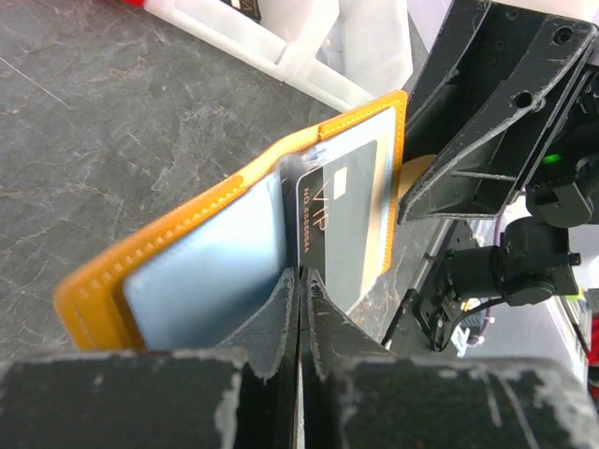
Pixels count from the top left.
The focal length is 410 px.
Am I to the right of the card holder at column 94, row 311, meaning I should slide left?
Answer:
Yes
